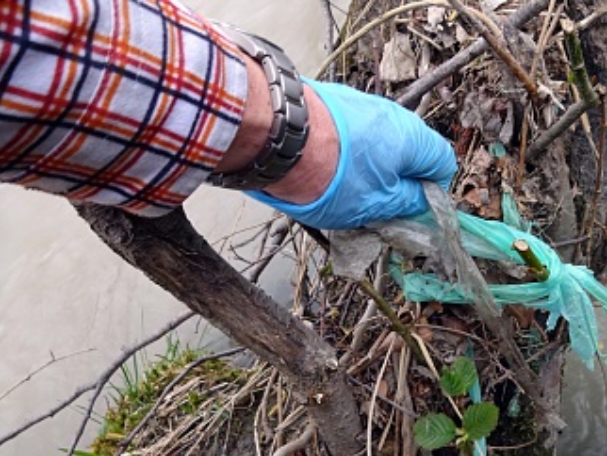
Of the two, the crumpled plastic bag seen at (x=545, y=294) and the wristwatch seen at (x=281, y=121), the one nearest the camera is the wristwatch.
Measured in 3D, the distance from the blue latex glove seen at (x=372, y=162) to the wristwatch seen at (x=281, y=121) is eleven centimetres.
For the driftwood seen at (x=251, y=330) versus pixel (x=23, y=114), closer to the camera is pixel (x=23, y=114).
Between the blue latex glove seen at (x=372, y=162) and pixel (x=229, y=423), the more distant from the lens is pixel (x=229, y=423).
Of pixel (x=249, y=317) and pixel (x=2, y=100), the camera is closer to pixel (x=2, y=100).
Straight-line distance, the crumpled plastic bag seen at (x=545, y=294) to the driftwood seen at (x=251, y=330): twenty-two centimetres.
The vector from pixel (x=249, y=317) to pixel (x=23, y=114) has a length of twenty-four centimetres.
